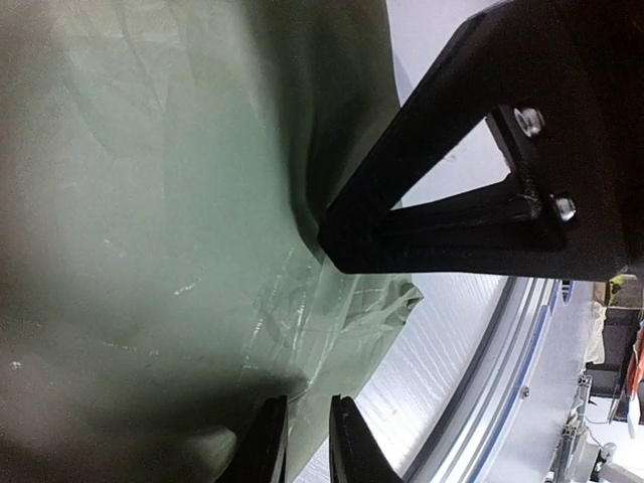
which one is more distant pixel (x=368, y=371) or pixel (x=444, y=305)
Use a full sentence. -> In this photo, of pixel (x=368, y=371) and pixel (x=444, y=305), the more distant one is pixel (x=444, y=305).
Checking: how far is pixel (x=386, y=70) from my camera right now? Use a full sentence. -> By my estimate, pixel (x=386, y=70) is 0.129 m from the camera.
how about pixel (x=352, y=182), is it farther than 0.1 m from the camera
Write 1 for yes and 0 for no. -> 0
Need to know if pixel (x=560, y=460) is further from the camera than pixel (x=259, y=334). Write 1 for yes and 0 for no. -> 1
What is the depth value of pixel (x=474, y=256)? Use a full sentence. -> The camera sees pixel (x=474, y=256) at a depth of 0.079 m.
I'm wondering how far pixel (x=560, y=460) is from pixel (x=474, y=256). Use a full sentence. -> The distance from pixel (x=474, y=256) to pixel (x=560, y=460) is 0.764 m.
